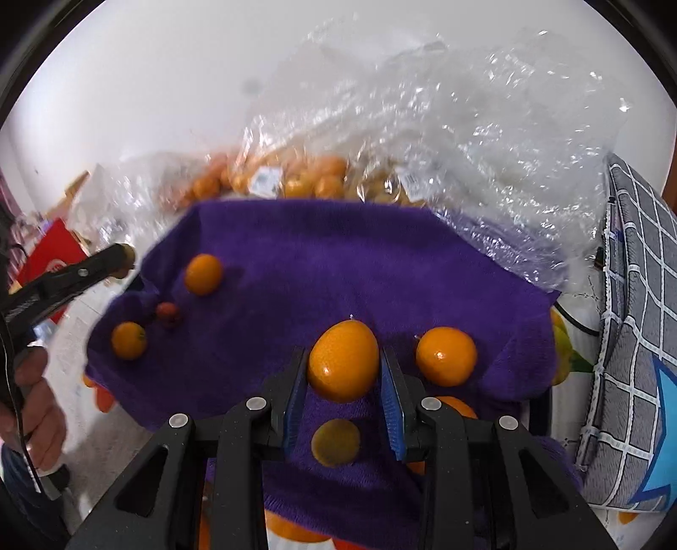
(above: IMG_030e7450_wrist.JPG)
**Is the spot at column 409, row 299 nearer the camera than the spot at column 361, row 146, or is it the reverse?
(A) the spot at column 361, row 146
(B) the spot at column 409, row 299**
B

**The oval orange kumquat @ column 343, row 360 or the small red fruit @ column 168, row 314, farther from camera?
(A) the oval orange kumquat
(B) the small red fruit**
B

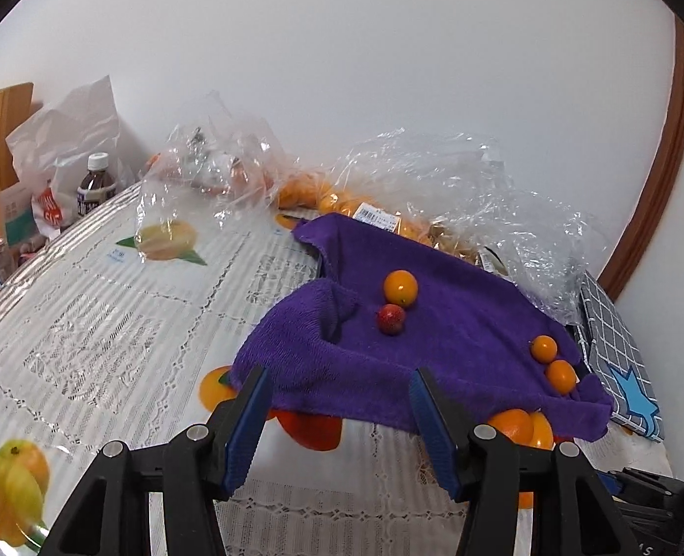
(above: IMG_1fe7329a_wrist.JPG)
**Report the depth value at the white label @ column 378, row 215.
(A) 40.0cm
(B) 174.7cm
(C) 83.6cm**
A

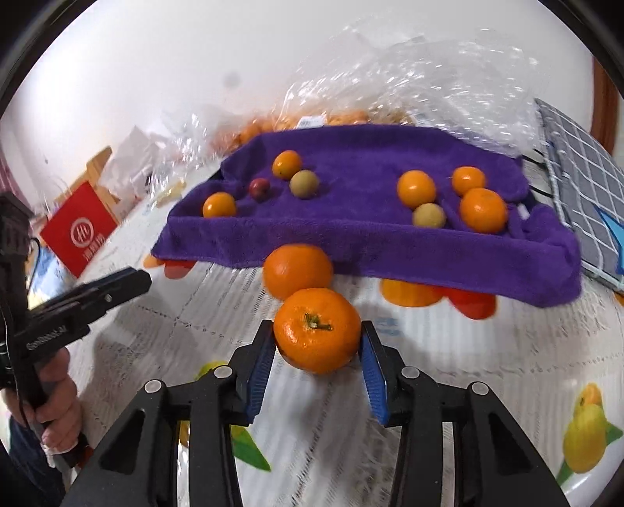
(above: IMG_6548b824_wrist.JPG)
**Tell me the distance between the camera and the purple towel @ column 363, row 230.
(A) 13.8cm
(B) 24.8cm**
A

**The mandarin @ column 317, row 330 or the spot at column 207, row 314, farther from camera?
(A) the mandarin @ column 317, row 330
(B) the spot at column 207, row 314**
B

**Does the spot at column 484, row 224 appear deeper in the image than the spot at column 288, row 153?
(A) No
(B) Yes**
A

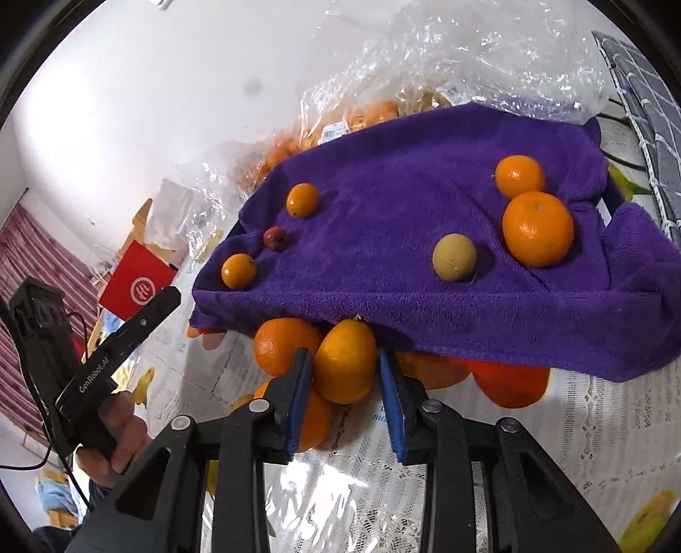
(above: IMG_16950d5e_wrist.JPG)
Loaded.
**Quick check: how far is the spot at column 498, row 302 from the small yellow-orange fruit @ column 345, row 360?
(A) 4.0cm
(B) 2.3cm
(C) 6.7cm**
C

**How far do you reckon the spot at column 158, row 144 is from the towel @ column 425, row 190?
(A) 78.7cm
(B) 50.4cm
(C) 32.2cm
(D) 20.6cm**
A

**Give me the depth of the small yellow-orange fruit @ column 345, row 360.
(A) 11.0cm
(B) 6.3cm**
A

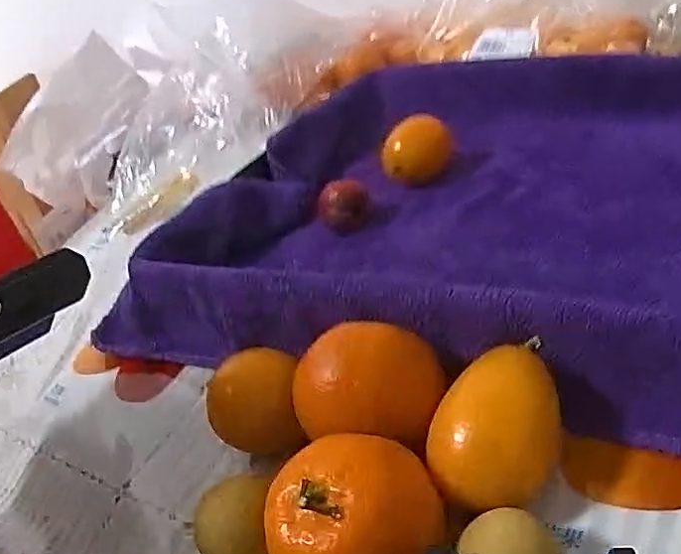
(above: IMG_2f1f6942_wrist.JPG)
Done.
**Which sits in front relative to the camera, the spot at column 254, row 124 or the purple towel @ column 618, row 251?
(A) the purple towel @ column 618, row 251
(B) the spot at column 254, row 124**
A

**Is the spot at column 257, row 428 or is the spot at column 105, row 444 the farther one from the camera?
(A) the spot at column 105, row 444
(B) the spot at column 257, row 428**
A

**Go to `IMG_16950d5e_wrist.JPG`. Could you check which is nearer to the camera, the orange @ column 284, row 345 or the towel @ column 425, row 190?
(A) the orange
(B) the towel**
A

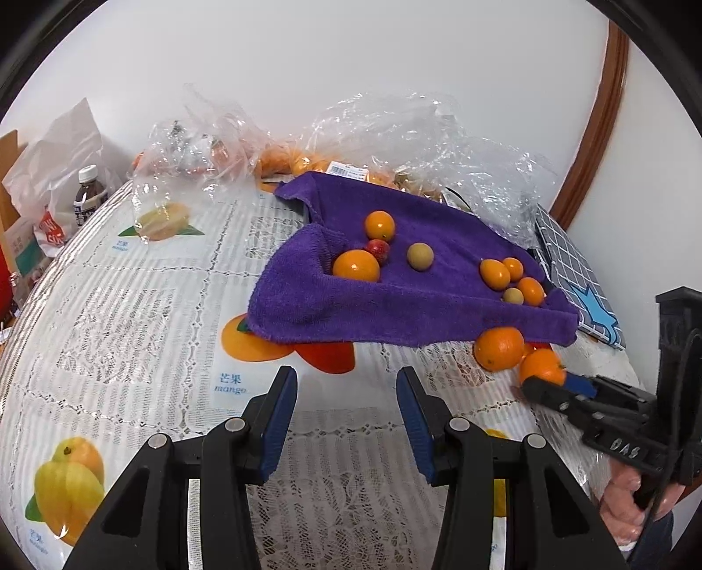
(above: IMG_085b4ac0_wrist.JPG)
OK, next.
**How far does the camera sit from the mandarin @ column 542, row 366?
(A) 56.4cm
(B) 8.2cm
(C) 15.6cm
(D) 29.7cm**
C

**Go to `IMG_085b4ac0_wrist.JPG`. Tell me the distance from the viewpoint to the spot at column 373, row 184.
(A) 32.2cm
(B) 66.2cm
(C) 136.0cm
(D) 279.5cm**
A

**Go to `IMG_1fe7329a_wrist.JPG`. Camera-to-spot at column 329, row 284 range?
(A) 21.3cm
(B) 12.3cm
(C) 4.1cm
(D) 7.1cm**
A

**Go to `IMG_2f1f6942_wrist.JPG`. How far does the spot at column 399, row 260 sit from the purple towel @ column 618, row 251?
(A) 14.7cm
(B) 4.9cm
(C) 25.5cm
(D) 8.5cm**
D

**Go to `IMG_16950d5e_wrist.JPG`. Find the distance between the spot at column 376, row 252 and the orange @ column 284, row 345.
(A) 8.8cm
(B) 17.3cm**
A

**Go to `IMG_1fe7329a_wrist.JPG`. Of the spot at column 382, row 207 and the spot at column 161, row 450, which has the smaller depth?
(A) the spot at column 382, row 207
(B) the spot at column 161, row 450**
B

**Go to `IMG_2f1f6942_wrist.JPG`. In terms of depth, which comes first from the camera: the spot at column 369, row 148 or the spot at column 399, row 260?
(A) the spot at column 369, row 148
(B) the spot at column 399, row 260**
B

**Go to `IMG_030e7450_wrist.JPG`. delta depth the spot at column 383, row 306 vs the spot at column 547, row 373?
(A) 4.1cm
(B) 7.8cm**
B

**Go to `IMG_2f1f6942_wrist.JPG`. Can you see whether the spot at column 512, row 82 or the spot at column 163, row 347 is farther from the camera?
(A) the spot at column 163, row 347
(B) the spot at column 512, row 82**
B

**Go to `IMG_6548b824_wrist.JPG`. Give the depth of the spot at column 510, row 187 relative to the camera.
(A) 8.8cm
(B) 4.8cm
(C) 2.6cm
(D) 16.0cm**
D

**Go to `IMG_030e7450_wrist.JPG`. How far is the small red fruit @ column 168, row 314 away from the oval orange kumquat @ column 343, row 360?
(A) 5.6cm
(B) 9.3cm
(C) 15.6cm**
C

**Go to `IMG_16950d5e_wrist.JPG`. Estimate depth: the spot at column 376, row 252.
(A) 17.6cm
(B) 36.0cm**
A

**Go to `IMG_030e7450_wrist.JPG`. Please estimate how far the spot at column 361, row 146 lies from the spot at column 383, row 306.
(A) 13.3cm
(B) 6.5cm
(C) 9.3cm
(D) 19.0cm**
D

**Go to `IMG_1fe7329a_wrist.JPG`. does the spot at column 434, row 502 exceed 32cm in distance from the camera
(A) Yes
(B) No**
B

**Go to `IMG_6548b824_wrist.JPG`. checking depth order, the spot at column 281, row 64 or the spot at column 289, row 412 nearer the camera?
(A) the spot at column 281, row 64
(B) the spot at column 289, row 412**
B

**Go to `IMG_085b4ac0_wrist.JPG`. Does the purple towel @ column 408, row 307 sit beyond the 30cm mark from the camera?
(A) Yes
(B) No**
B

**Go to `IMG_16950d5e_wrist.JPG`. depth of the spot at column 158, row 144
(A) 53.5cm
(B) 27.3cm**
A

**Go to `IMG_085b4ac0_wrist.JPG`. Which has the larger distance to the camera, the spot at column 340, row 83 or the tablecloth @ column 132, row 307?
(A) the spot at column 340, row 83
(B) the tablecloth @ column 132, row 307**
A

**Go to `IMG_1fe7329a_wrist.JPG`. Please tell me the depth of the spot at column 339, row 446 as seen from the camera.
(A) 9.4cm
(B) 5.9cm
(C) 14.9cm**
C

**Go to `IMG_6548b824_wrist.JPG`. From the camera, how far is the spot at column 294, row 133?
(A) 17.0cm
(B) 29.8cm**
B

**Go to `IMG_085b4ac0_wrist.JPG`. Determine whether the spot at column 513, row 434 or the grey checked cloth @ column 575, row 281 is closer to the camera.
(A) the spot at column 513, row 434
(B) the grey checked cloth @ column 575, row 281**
A

